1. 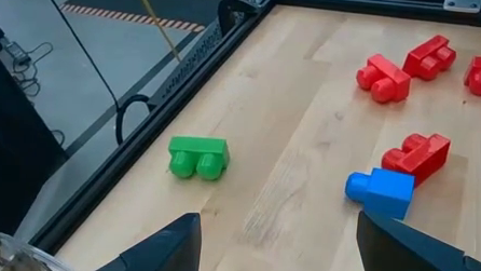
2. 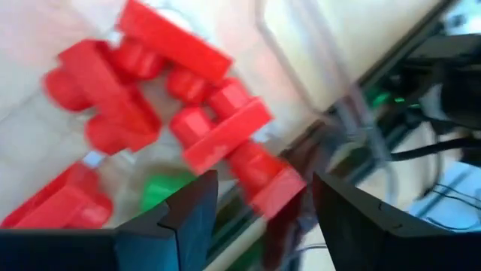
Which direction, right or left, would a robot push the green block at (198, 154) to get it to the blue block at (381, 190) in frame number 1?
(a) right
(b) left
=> a
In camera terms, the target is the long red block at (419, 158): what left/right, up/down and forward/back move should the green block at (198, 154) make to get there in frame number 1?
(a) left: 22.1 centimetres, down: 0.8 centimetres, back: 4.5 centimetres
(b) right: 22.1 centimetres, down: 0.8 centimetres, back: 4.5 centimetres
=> b
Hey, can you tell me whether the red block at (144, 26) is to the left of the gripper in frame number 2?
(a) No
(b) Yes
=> b
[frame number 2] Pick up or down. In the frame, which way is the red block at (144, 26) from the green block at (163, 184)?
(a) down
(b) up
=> b
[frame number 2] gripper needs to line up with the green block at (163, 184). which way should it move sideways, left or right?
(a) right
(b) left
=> b
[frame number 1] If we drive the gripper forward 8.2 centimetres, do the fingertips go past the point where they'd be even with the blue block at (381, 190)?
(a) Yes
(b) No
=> b
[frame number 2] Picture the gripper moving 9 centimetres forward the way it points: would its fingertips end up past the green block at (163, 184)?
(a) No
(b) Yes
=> b
